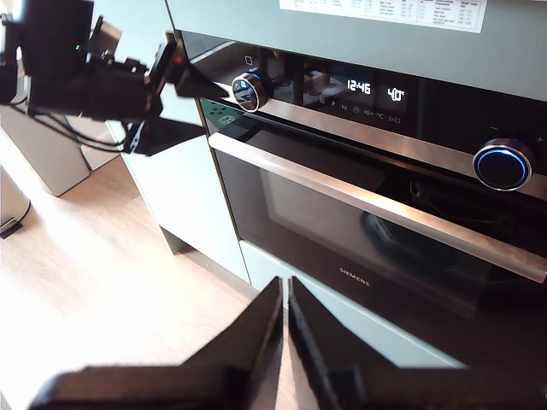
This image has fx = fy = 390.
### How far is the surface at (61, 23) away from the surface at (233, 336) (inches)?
14.7 inches

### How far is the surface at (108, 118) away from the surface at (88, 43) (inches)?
3.0 inches

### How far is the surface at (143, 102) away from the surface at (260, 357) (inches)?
16.1 inches

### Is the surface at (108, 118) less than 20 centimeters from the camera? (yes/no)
No

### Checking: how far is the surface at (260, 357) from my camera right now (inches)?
3.2 inches

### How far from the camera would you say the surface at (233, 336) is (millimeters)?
90 millimeters

